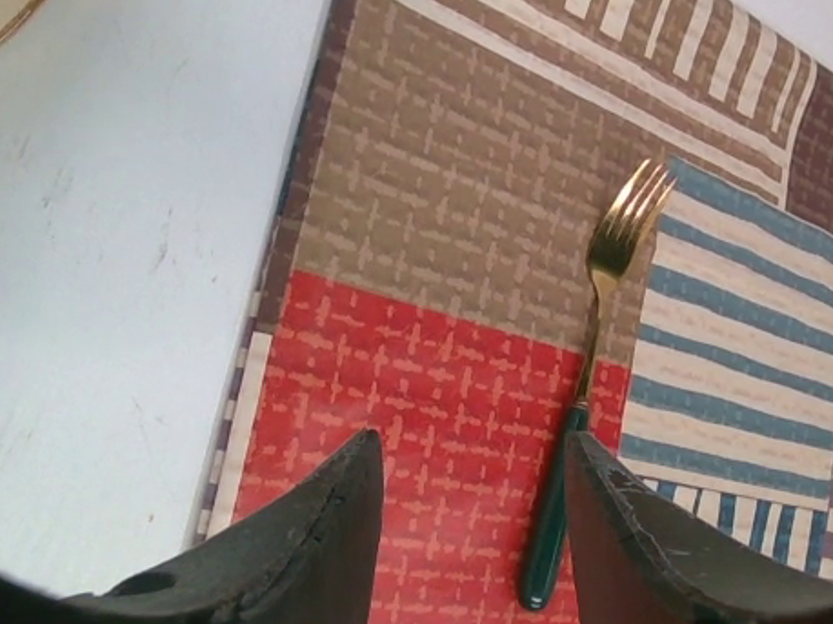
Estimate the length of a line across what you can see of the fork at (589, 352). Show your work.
Actual size ≈ 19.8 cm
Endpoints: (518, 594), (647, 160)
Apparent size = √((647 - 518)² + (594 - 160)²) = 453 px
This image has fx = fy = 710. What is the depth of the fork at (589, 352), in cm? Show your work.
Distance from the camera = focal length · actual size / apparent size = 710 · 19.8 / 453 = 31.0 cm
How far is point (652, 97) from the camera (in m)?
0.325
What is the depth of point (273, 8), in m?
0.243
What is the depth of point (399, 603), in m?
0.262
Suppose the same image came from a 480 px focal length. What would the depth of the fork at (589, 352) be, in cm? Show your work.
Distance from the camera = focal length · actual size / apparent size = 480 · 19.8 / 453 = 21.0 cm
